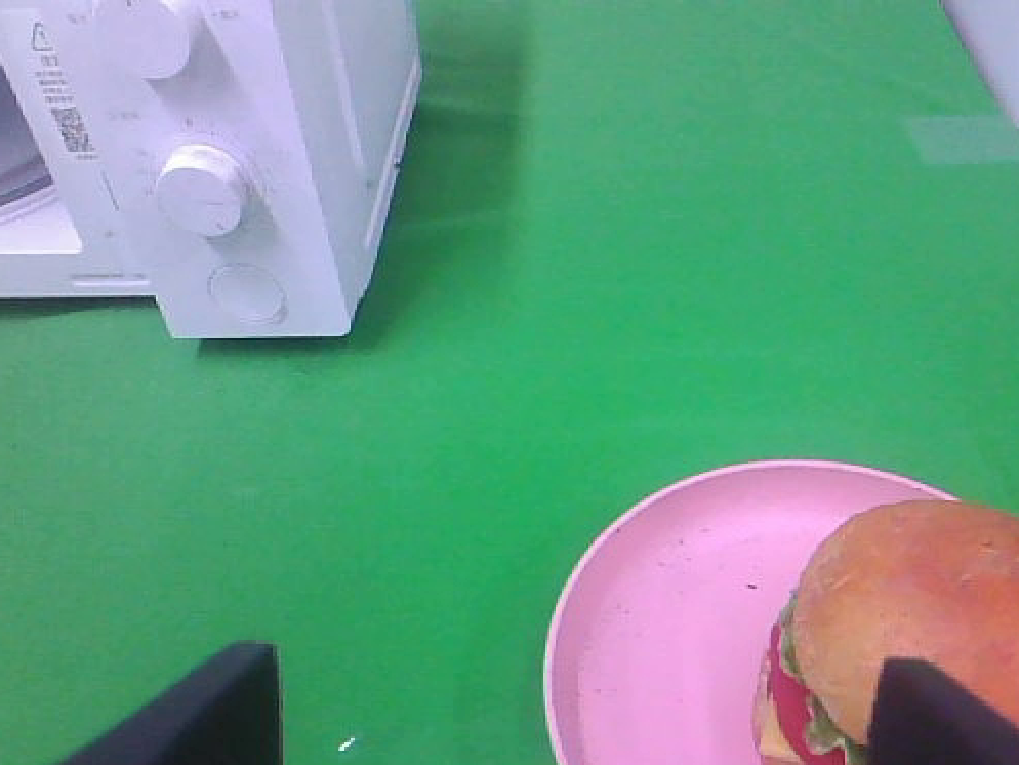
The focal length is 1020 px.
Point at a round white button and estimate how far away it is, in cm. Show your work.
Location: (204, 189)
Opposite edges: (188, 228), (219, 147)
Span in the image = √((219 − 188)² + (228 − 147)²) = 87 px
True span ≈ 3.7 cm
Distance from the camera = focal length × true span ÷ span in the image = 1020 × 3.7 ÷ 87 = 43.4 cm
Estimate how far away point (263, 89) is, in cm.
42.1
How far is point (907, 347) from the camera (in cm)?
53.0
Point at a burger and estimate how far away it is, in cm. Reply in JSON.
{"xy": [956, 585], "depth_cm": 31.5}
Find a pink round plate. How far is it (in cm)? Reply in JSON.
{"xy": [669, 606], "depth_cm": 42.4}
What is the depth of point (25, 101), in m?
0.427
